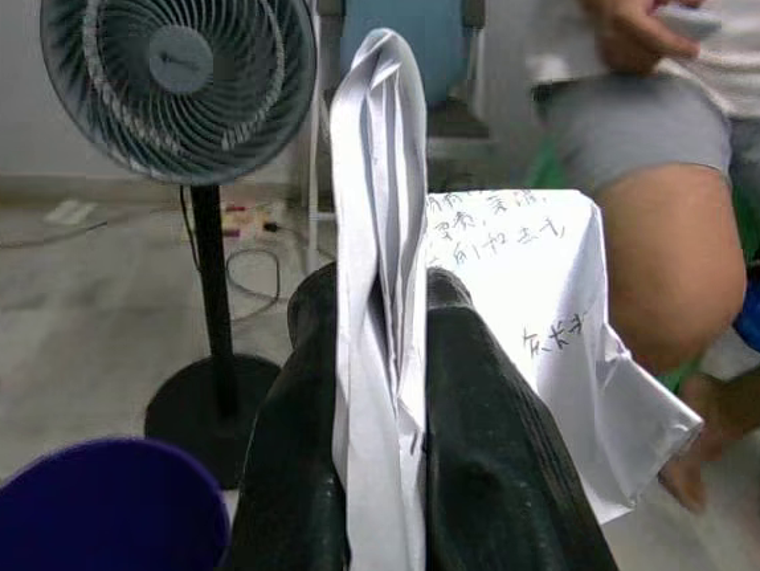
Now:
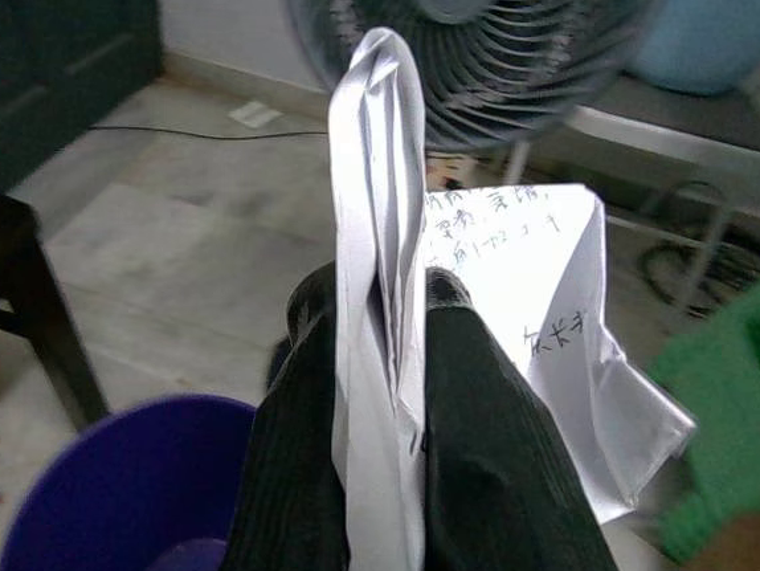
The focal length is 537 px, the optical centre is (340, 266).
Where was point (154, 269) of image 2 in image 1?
[3, 379]
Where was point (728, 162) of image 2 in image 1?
[457, 149]
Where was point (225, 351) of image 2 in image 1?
[98, 429]
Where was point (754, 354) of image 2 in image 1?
hidden
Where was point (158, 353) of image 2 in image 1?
[29, 454]
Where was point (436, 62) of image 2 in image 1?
[189, 123]
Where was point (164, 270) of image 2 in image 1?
[15, 377]
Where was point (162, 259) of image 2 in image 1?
[9, 367]
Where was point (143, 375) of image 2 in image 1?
hidden
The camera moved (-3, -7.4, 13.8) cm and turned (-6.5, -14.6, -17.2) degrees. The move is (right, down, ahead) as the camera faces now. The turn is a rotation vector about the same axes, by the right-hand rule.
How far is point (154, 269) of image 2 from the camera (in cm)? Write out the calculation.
Match in image 1: (3, 379)
Lens distortion: small
Corrected for the turn = (3, 379) rotated by (6.5, 14.6, 17.2) degrees = (164, 235)
Disparity in y = 235 − 269 = -34 px
Pixels from centre = 235 − 266 = -31 px
Depth = (focal length × move down − pixels from centre × move ahead) / disparity = (537 × (-7.4) − (-31) × 13.8) / (-34) = (-3973.8 − (-427.8)) / (-34) = -3546 / (-34) = 104.3 cm
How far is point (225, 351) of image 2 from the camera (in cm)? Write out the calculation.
Match in image 1: (98, 429)
Lens distortion: small
Corrected for the turn = (98, 429) rotated by (6.5, 14.6, 17.2) degrees = (226, 304)
Disparity in y = 304 − 351 = -47 px
Pixels from centre = 304 − 266 = 38 px
Depth = (focal length × move down − pixels from centre × move ahead) / disparity = (537 × (-7.4) − 38 × 13.8) / (-47) = (-3973.8 − 524.4) / (-47) = -4498.2 / (-47) = 95.7 cm
